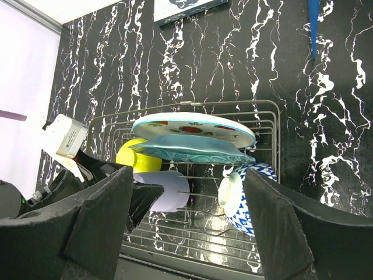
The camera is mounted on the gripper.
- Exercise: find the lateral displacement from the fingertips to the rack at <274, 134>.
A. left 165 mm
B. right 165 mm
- B
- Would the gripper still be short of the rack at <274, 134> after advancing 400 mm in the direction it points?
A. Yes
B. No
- B
